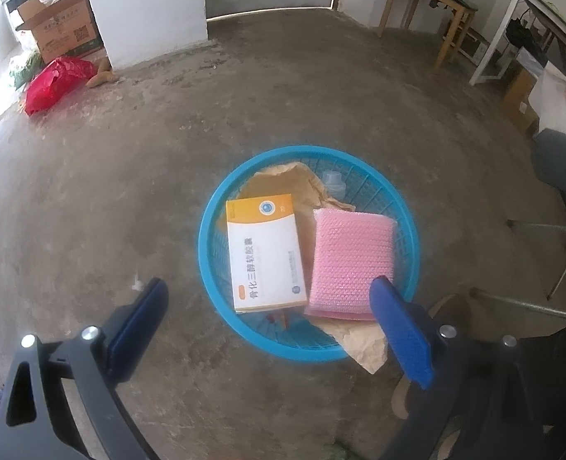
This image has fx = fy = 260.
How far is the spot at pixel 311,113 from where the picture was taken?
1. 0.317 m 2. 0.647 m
2.
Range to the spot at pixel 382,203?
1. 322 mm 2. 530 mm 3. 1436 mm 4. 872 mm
1.
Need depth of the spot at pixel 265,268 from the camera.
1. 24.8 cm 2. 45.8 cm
1.
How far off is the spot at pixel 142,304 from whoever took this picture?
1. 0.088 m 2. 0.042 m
1.
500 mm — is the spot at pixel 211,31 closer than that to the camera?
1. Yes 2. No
2.
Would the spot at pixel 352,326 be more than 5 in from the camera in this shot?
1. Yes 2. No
1.
